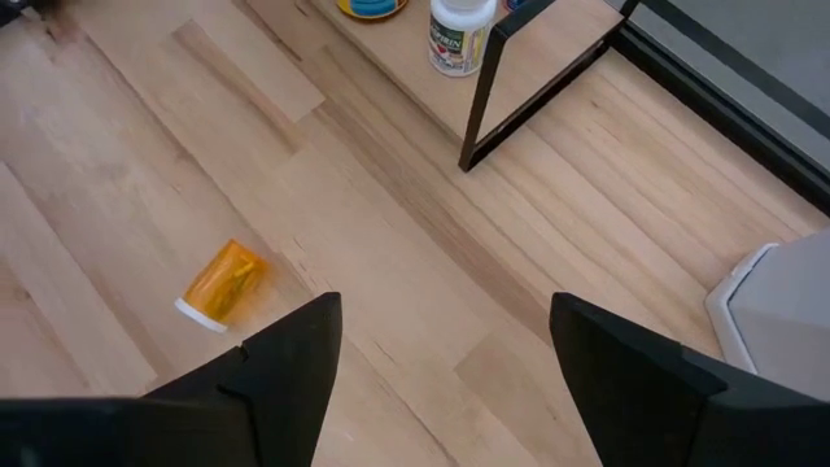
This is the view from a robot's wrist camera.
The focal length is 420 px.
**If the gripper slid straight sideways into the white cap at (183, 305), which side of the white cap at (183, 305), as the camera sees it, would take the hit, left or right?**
Right

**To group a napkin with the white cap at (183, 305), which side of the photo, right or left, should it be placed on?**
Left

